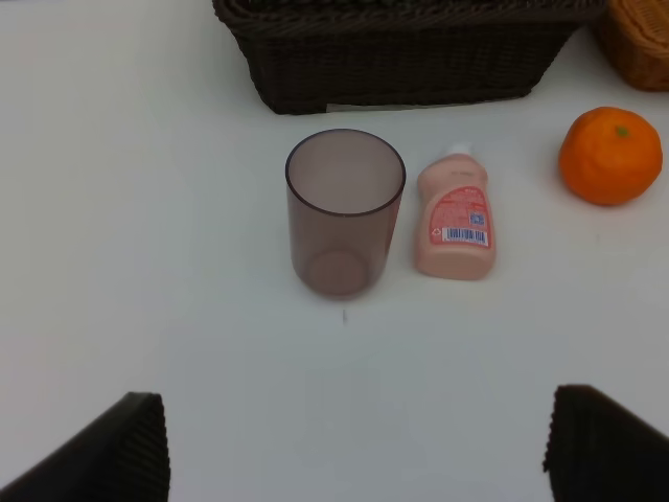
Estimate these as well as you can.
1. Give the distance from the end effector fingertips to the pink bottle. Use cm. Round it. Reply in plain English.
Around 31 cm, I'd say.
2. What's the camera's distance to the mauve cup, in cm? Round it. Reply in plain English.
Estimated at 38 cm.
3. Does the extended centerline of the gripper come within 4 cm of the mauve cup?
yes
